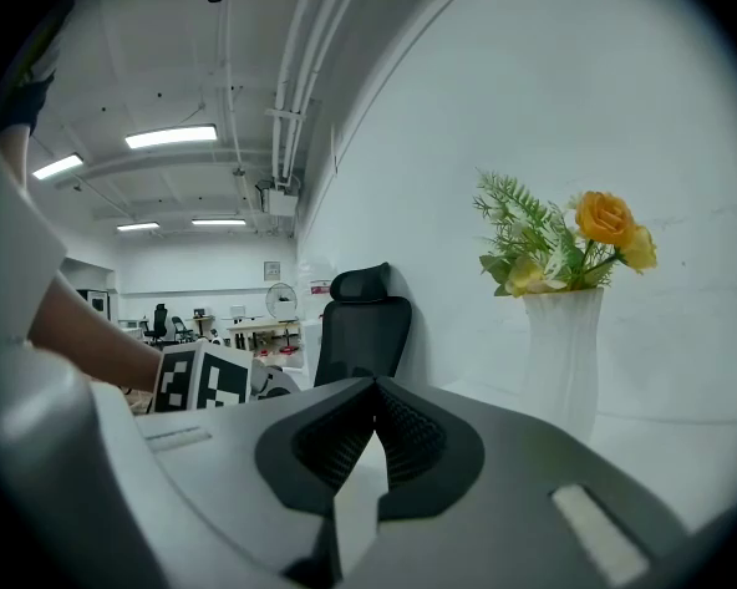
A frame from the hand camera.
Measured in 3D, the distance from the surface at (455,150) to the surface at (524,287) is 20.0 inches.
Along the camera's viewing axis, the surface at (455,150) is 16.5 inches out.
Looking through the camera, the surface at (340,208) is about 54.2 inches away.
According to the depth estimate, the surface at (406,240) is 26.1 inches from the camera.
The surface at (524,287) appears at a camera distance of 5.2 inches.
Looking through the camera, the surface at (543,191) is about 9.7 inches away.
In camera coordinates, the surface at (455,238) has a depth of 18.4 inches.
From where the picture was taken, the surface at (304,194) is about 129.3 inches away.
